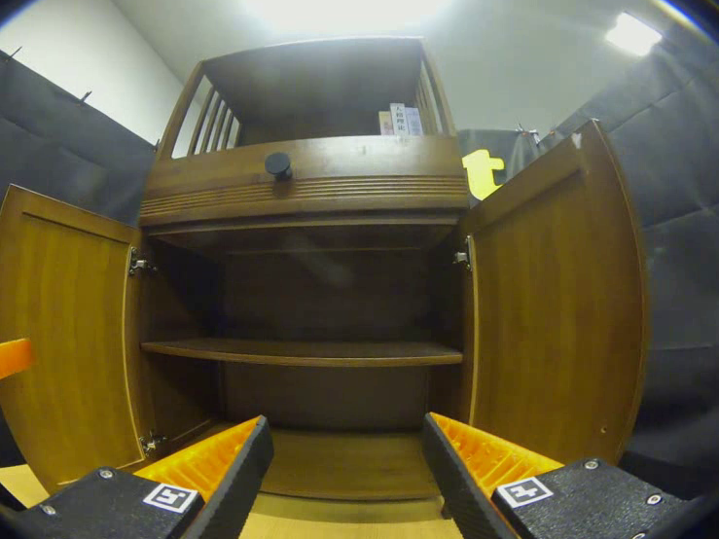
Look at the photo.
Is point [514, 465] nearer than 19 centimeters to the camera or not? (Y/N) Y
Quick one: depth of the wooden shoe cabinet at pixel [312, 189]? 44.8 centimeters
What's the camera depth reading for the dark round knob? 41.8 centimeters
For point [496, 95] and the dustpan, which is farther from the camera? not visible
